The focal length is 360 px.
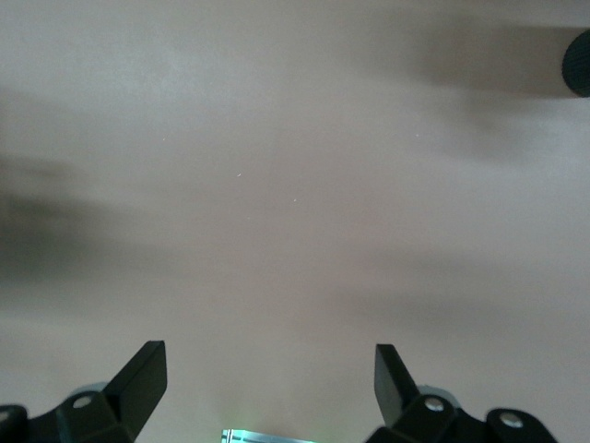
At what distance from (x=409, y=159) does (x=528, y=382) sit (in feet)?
1.500

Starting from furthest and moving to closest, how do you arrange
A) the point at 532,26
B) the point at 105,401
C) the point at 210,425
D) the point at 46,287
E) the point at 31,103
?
the point at 210,425 > the point at 46,287 > the point at 31,103 > the point at 532,26 > the point at 105,401

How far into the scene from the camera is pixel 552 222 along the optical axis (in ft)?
1.867

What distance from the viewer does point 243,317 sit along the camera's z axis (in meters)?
0.618

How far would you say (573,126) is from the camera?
538mm

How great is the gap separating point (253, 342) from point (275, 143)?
34.5cm

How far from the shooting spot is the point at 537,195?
1.839 ft

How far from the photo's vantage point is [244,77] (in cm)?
53.5

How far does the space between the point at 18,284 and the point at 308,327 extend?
0.509m

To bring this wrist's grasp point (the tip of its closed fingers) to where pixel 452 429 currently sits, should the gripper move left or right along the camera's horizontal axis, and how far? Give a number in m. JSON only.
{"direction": "right", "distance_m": 0.053}

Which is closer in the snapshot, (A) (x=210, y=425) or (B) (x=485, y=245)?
(B) (x=485, y=245)

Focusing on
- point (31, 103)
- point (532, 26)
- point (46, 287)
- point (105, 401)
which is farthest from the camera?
point (46, 287)

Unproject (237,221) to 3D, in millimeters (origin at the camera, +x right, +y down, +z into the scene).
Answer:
(-98, -2, 582)

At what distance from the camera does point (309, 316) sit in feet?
2.015

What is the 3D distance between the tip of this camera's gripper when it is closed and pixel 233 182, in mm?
433

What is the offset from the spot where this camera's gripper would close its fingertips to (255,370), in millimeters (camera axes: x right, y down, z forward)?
(-64, 206, 476)

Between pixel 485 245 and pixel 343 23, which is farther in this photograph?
pixel 485 245

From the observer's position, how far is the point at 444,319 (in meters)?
0.608

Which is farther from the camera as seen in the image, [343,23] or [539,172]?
[539,172]

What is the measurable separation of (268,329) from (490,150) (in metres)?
0.465

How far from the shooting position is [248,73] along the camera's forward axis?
0.533 meters

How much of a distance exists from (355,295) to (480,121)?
0.338 meters

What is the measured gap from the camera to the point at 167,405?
0.660m

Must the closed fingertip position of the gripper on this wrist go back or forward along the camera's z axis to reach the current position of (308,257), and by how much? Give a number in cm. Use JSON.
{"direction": "forward", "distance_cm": 42.8}

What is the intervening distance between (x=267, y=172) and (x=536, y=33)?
441mm

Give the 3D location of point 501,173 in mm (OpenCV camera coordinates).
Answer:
(319, -78, 555)

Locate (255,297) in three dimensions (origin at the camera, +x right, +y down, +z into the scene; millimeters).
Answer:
(-71, 127, 609)
